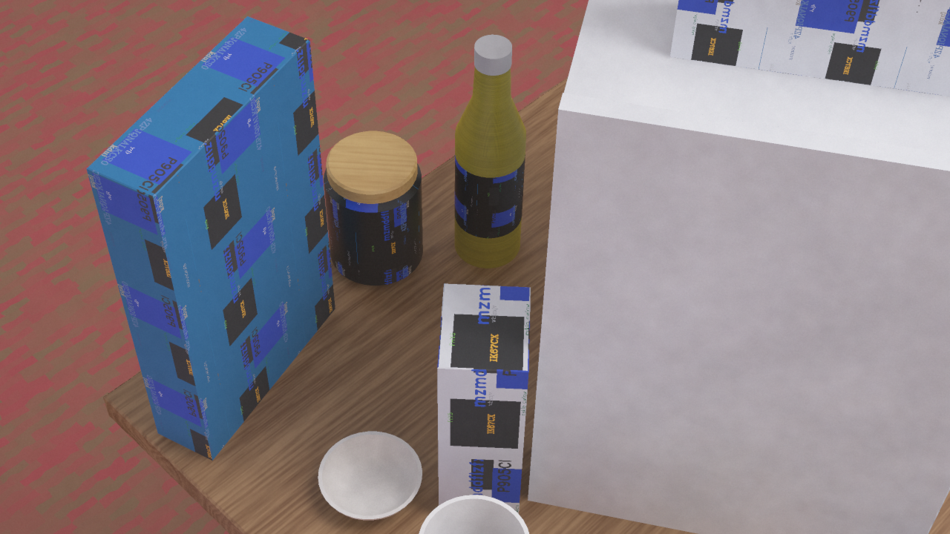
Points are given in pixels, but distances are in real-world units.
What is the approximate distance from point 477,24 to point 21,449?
1.295 metres

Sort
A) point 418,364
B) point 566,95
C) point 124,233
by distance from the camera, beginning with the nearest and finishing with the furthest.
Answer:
point 566,95 → point 124,233 → point 418,364

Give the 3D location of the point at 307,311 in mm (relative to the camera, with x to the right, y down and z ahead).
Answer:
(-140, 38, 1179)

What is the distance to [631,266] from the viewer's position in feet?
2.880

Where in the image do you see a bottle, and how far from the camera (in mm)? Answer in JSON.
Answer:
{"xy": [490, 162], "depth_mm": 1164}

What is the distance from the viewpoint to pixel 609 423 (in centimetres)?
100.5

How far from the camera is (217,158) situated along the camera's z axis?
3.117 feet

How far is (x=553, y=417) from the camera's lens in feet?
3.328

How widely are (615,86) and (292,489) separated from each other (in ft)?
1.528

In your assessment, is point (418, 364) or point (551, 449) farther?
point (418, 364)

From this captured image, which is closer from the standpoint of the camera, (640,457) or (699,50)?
(699,50)

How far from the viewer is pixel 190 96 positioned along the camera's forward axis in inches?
37.85

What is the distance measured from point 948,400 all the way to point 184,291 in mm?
518

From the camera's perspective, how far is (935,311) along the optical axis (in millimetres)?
848

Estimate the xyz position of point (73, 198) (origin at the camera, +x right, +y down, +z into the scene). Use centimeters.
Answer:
(-74.0, -12.7, 258.9)

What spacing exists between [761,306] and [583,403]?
0.555 feet

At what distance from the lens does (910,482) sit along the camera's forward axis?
0.979 m

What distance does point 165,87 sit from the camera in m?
2.797
